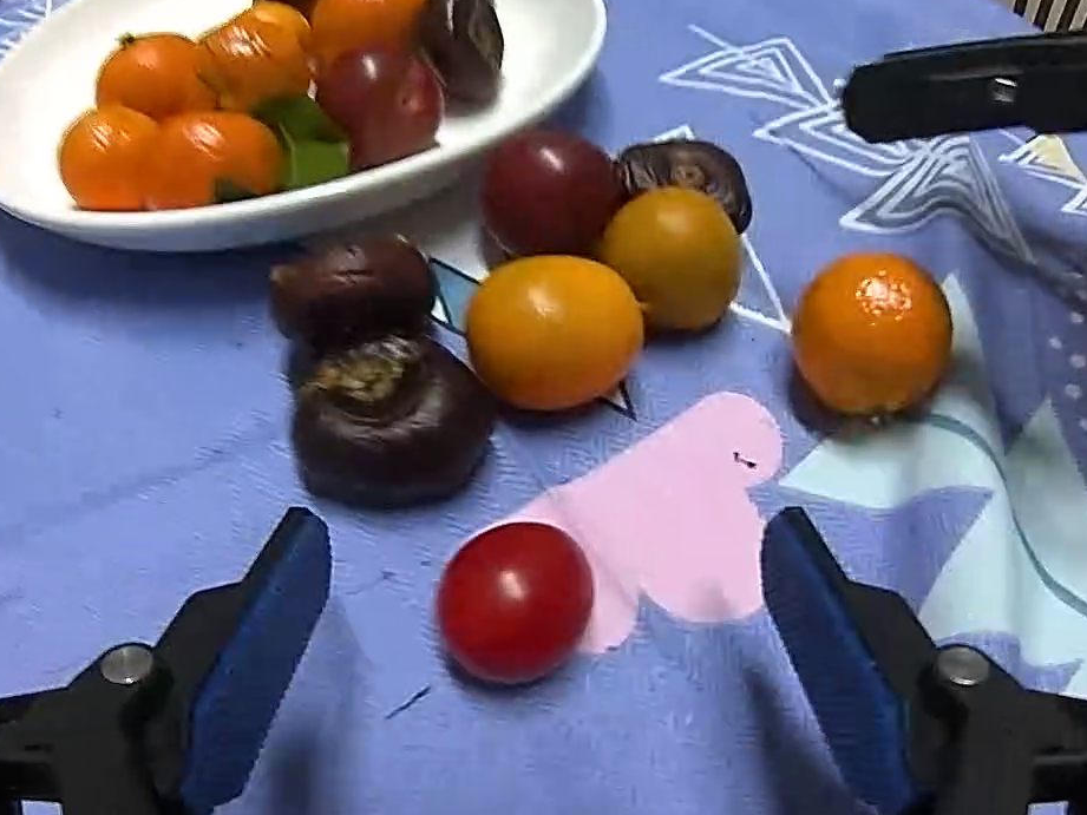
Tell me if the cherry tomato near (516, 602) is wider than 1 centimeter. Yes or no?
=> yes
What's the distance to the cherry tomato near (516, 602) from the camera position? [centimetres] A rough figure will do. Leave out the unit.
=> 12
